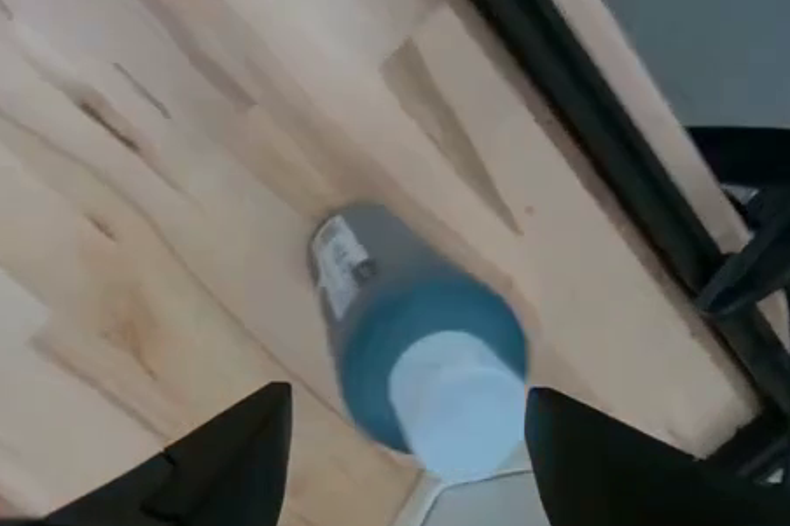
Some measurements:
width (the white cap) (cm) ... 2.9
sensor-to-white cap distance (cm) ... 10.7
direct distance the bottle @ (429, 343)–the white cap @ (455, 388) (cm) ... 1.5
